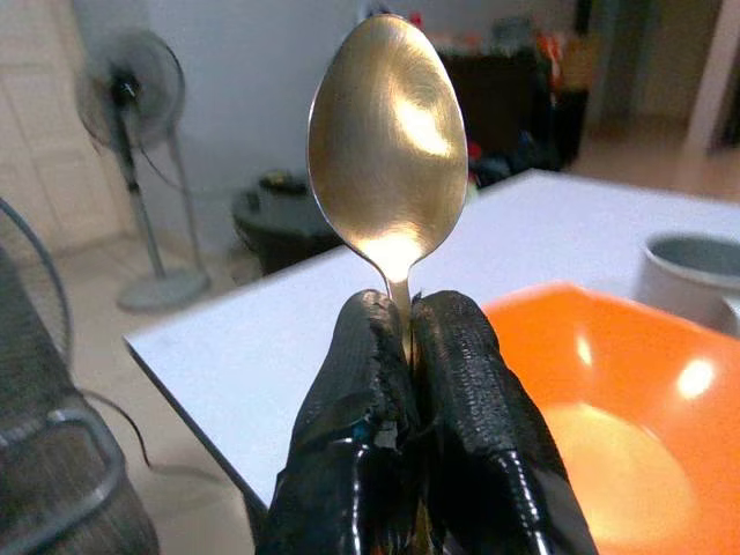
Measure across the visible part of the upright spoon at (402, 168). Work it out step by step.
Actual span ≈ 4.1 cm
Edge pixels: (308, 168), (467, 168)
Apparent span = 467 - 308 = 159 px
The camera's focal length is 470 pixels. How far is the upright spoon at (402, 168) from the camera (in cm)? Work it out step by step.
Depth = focal length · actual span / apparent span = 470 · 4.1 / 159 = 12.1 cm
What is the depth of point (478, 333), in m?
0.079
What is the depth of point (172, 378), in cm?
36.6
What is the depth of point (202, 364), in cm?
37.9
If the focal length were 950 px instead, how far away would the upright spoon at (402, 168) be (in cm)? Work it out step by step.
Depth = focal length · actual span / apparent span = 950 · 4.1 / 159 = 24.5 cm
